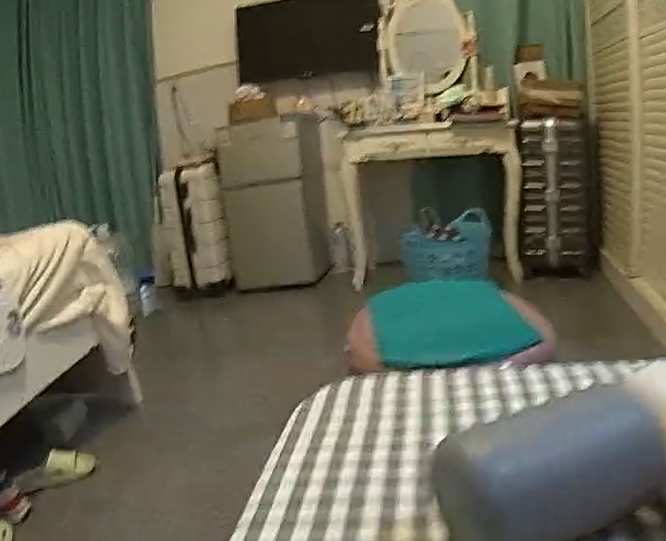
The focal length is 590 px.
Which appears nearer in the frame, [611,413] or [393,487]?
[611,413]

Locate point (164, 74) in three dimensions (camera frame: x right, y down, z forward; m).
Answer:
(-0.970, -1.118, 3.079)

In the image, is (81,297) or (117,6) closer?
(81,297)

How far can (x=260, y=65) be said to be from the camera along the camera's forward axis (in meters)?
2.867

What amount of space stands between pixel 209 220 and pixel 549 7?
74.74 inches

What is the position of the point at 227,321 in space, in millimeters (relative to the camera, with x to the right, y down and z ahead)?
(-448, 201, 2443)

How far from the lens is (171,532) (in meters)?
1.089

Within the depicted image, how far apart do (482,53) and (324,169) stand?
933 mm

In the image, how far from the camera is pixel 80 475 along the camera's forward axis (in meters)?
1.348

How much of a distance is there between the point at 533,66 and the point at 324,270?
1407mm

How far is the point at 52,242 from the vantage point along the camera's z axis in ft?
4.734

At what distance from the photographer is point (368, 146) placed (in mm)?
2471

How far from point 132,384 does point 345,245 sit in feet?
4.621

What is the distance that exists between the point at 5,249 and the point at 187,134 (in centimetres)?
189.5

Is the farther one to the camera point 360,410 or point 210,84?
point 210,84

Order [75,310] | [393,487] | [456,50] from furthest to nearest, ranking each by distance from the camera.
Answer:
[456,50] > [75,310] > [393,487]

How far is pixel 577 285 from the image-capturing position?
2.301 metres

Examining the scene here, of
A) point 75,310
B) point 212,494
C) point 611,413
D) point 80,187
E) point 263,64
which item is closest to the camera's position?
point 611,413

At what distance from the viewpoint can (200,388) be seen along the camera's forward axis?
5.907ft

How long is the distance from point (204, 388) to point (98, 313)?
1.459ft

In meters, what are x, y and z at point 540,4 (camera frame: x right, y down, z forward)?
(0.910, -1.338, 2.514)

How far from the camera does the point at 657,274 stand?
1.753 metres

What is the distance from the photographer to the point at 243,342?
7.081 feet
